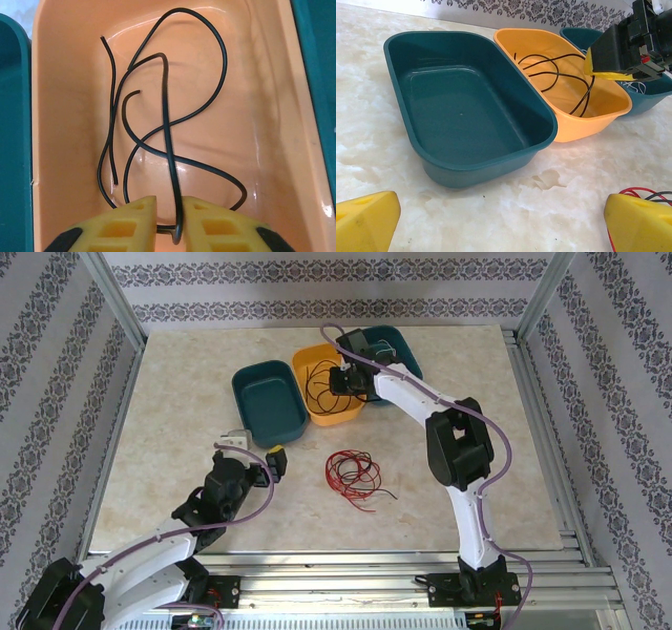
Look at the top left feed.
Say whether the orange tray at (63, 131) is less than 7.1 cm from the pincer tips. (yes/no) No.
